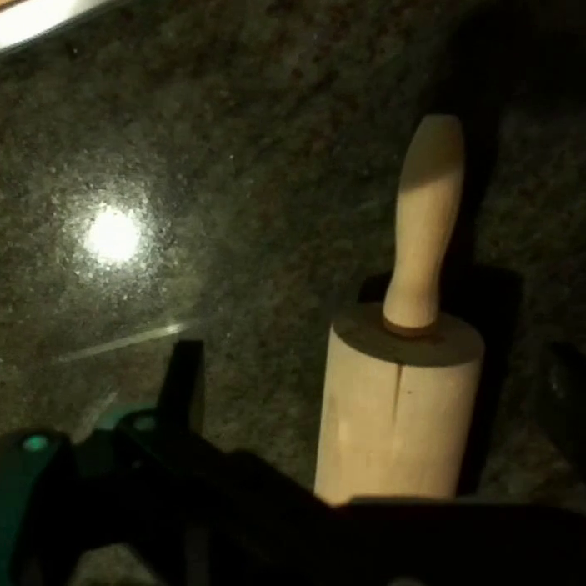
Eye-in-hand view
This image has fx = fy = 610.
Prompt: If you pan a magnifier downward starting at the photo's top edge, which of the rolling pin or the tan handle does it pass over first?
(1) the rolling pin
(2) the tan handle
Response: (2)

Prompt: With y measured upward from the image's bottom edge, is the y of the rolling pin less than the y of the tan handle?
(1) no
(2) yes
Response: (2)

